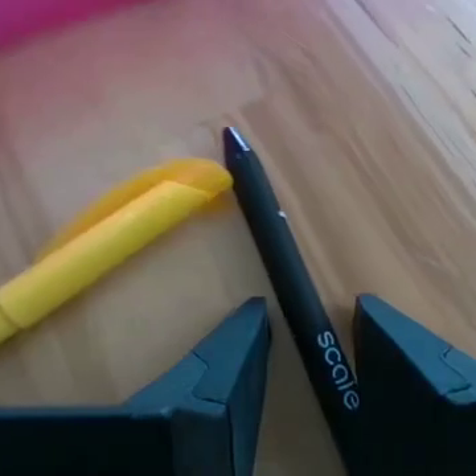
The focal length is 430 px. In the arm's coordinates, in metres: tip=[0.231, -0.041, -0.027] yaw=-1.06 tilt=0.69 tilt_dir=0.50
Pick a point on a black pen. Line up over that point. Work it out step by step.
Black pen: at (290, 283)
Spot straight below the gripper: (305, 314)
Error right in the picture ≈ -0.005 m
Error up in the picture ≈ 0.004 m
Picture right, in the arm's axes = (cos(yaw), sin(yaw)) = (cos(-1.06), sin(-1.06)) = (0.489, -0.872)
Picture up, in the arm's axes = (-sin(yaw), cos(yaw)) = (0.872, 0.489)
Move = error right × picture right + error up × picture up = -0.005 × (0.489, -0.872) + 0.004 × (0.872, 0.489) = (0.001, 0.006) m
New position = tip + move = (0.231, -0.041) + (0.001, 0.006) = (0.232, -0.035) m
Length of the move = √(0.001² + 0.006²) = 0.006 m
Already lined up (within 0.02 m)? 0.006 < 0.02, so yes
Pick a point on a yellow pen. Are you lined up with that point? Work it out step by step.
Yellow pen: at (86, 251)
Spot straight below the gripper: (305, 314)
Error right in the picture ≈ -0.048 m
Error up in the picture ≈ 0.010 m
Picture right, in the arm's axes = (cos(yaw), sin(yaw)) = (cos(-1.06), sin(-1.06)) = (0.489, -0.872)
Picture up, in the arm's axes = (-sin(yaw), cos(yaw)) = (0.872, 0.489)
Move = error right × picture right + error up × picture up = -0.048 × (0.489, -0.872) + 0.010 × (0.872, 0.489) = (-0.015, 0.047) m
New position = tip + move = (0.231, -0.041) + (-0.015, 0.047) = (0.216, 0.006) m
Length of the move = √((-0.015)² + 0.047²) = 0.049 m
Lined up (within 0.02 m)? 0.049 ≥ 0.02, so no
